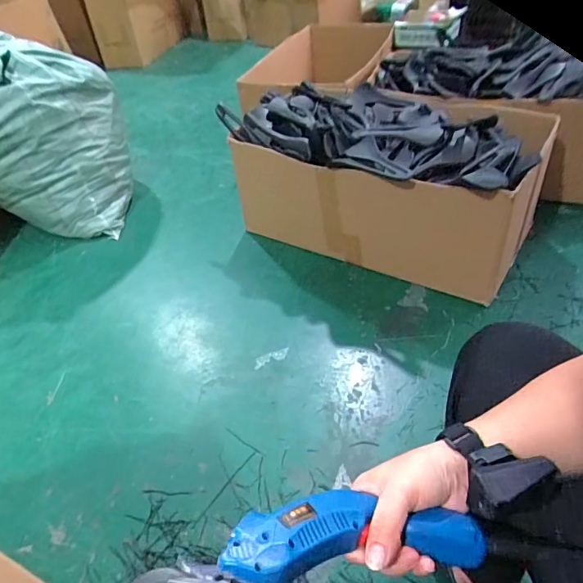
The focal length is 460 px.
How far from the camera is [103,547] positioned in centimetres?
74.7

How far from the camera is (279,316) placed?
3.992ft

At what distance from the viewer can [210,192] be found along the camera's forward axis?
170.7 cm

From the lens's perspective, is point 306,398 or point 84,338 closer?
point 306,398

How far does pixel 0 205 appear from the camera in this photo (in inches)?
59.52

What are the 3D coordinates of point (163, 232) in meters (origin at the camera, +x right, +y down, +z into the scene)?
(-0.438, -0.200, 1.575)

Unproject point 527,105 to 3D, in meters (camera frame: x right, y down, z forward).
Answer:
(0.636, -0.502, 1.240)

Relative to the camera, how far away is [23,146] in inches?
53.70

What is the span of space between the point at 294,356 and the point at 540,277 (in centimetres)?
68.8

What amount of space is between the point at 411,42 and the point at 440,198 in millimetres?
1192

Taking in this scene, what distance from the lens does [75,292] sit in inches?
53.39

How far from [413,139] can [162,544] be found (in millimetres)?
1022

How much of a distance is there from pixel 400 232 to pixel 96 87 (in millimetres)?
1090

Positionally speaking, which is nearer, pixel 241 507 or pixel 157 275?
pixel 241 507

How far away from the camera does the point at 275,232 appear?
140.8 cm

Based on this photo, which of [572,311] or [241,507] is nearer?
[241,507]

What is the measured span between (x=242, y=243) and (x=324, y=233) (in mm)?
294

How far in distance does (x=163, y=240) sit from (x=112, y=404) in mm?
666

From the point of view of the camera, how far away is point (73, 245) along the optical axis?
1.502m

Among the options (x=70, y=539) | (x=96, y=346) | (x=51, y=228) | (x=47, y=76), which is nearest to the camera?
(x=70, y=539)

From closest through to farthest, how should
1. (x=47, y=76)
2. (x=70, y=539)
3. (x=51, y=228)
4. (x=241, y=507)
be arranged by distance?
(x=70, y=539) < (x=241, y=507) < (x=47, y=76) < (x=51, y=228)

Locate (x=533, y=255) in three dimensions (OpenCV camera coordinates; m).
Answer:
(0.674, -0.102, 1.284)

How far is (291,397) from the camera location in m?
1.017
